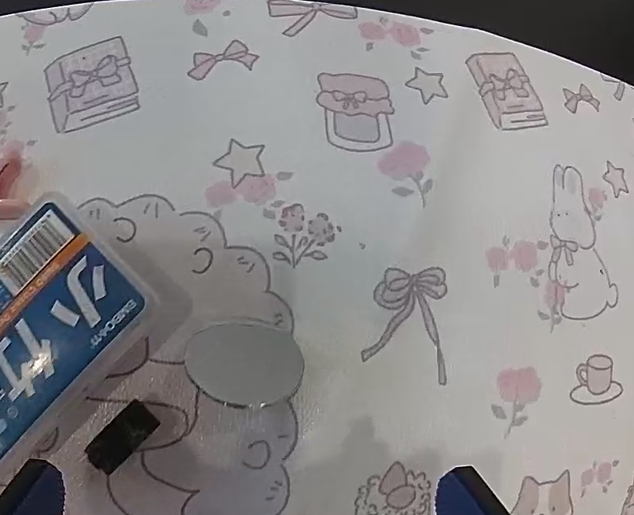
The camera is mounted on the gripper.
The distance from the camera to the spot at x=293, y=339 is 6.5 inches.
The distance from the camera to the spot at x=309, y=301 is 6.7 inches.
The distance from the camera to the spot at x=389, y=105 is 7.6 inches.
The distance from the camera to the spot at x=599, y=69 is 9.2 inches.
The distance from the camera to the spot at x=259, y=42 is 7.5 inches.
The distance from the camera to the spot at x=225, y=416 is 6.2 inches.
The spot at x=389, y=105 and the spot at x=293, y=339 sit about 4.1 inches from each other.
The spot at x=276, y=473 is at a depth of 6.1 inches.
